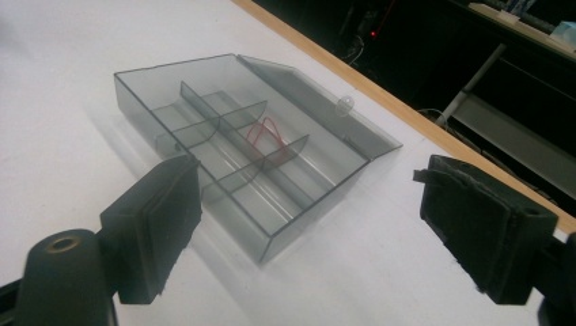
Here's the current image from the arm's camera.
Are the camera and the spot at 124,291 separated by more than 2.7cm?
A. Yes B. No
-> A.
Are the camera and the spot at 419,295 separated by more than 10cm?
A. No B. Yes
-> B.
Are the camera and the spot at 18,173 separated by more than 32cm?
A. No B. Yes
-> A.
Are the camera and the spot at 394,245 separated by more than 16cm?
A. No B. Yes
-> B.
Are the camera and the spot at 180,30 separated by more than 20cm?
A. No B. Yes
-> B.
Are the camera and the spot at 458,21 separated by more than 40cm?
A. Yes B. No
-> A.
